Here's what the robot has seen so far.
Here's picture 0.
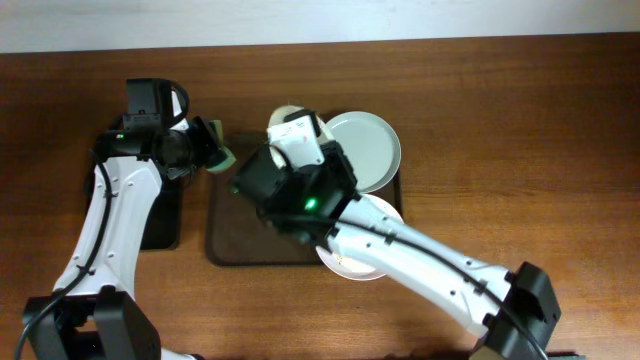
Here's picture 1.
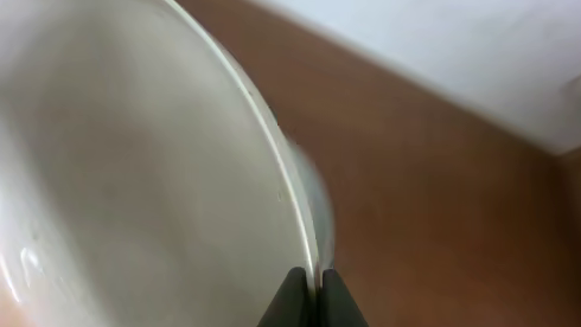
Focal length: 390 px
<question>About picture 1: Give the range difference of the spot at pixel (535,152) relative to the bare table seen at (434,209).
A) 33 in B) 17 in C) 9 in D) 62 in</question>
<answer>C) 9 in</answer>
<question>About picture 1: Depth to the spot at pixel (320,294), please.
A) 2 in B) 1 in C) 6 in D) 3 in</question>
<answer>D) 3 in</answer>
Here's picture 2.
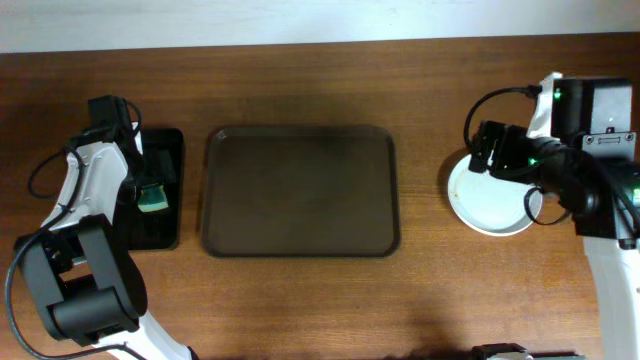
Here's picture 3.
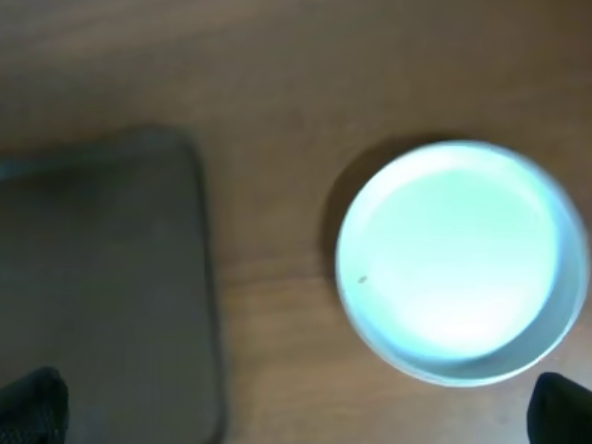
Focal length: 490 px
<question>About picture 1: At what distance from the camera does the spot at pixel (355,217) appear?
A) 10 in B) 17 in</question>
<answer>B) 17 in</answer>
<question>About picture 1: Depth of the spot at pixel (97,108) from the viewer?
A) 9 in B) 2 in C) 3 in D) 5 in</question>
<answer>D) 5 in</answer>
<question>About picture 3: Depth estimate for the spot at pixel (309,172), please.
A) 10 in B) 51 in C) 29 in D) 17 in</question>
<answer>D) 17 in</answer>
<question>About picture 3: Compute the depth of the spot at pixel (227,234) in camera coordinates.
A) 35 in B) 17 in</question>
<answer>B) 17 in</answer>
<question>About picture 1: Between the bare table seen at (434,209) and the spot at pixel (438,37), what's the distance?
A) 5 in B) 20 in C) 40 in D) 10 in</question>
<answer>D) 10 in</answer>
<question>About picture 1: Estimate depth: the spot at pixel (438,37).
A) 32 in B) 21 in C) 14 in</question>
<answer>B) 21 in</answer>
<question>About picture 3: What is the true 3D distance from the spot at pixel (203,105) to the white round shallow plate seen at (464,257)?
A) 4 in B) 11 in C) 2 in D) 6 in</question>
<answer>B) 11 in</answer>
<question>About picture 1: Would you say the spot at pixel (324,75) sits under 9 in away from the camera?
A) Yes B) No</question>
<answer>B) No</answer>
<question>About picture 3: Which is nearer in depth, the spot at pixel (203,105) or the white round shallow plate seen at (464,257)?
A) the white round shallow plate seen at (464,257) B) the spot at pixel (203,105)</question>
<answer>A) the white round shallow plate seen at (464,257)</answer>
